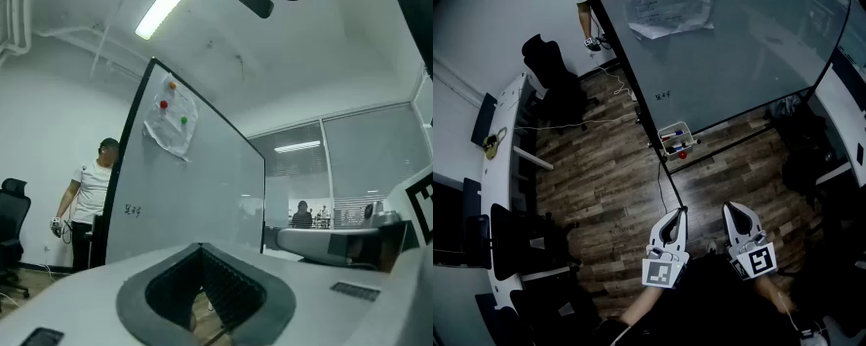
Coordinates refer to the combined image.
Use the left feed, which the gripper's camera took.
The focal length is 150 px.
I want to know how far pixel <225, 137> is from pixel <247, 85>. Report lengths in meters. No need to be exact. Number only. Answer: 2.36
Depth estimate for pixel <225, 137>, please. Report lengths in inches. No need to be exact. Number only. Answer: 31
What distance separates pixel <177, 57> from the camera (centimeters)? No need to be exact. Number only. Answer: 207
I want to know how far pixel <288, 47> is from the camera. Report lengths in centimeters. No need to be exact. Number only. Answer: 175
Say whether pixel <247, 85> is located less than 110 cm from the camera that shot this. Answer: nope
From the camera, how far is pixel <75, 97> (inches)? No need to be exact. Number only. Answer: 57
